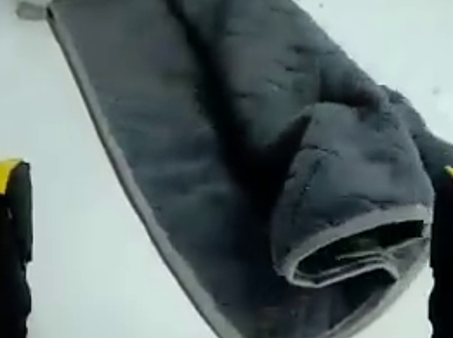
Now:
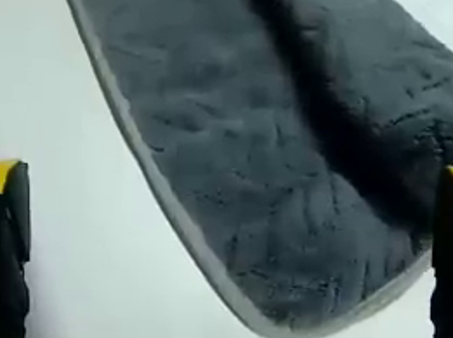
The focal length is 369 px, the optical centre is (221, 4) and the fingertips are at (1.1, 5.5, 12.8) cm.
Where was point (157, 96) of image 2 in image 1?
[156, 163]
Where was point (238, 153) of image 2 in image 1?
[223, 209]
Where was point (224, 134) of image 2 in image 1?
[212, 194]
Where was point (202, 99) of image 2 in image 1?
[193, 167]
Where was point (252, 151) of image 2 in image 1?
[234, 208]
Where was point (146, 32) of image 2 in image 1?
[146, 111]
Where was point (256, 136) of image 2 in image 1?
[237, 195]
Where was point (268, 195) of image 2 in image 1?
[247, 241]
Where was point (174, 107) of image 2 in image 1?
[170, 173]
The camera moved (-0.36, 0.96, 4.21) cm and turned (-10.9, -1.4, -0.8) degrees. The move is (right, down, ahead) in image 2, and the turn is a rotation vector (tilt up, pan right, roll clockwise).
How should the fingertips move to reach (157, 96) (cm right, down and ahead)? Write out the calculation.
In image 1: (156, 163)
Lens distortion: too large to triangulate
Depth by eye ≈ 18.0 cm
Right of the camera = (x − centre x) × depth ÷ focal length = (157 − 221) × 18.0 ÷ 369 = -3.1 cm
Down from the camera = (y − centre y) × depth ÷ focal length = (96 − 4) × 18.0 ÷ 369 = 4.5 cm
Offset = (right, down, depth) − fingertips = (-3.1, 4.5, 18.0) − (1.1, 5.5, 12.8) = (-4.2, -1.0, 5.2) cm
Between the fingers? no
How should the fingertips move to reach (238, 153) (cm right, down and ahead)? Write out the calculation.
In image 1: (223, 209)
Lens distortion: too large to triangulate
Depth by eye ≈ 16.1 cm
Right of the camera ≈ 0.8 cm
Down from the camera ≈ 6.9 cm
Offset = (right, down, depth) − fingertips = (0.8, 6.9, 16.1) − (1.1, 5.5, 12.8) = (-0.3, 1.4, 3.3) cm
Between the fingers? no
